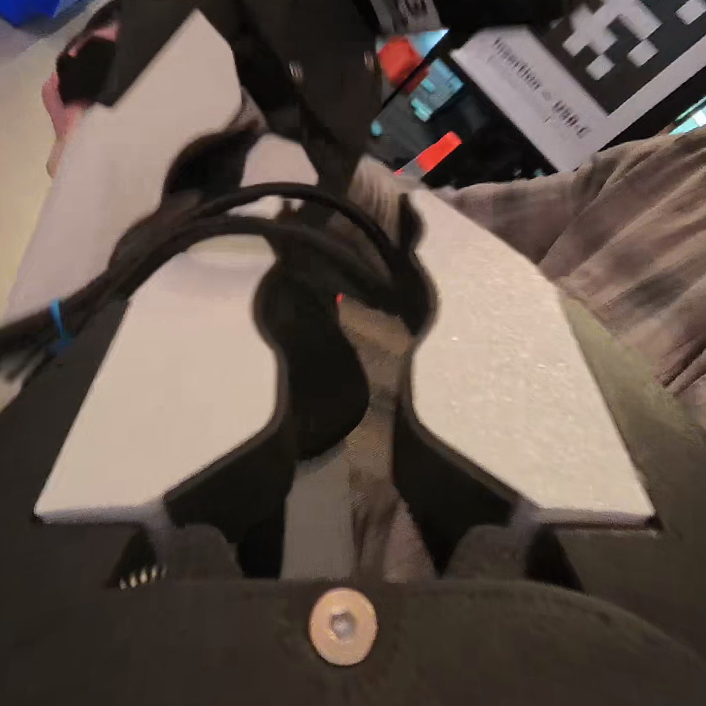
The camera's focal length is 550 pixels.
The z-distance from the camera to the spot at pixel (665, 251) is 31.9 cm.
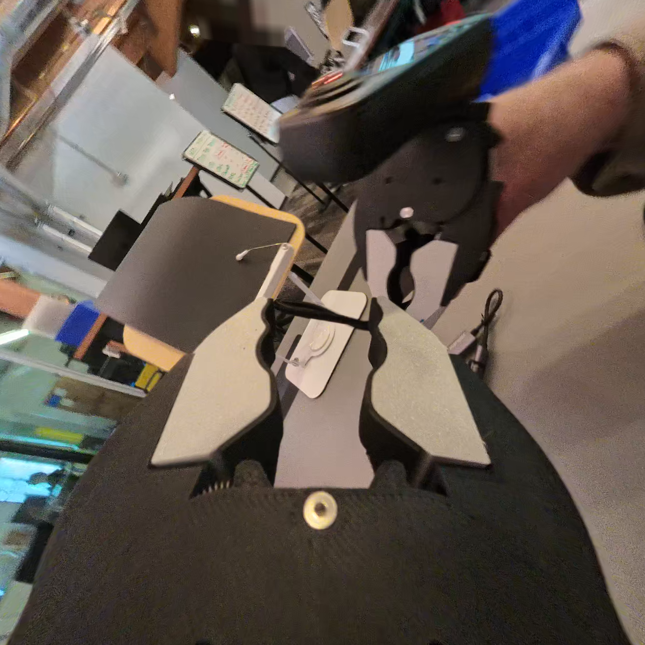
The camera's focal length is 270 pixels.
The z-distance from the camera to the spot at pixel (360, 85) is 9.5 cm.
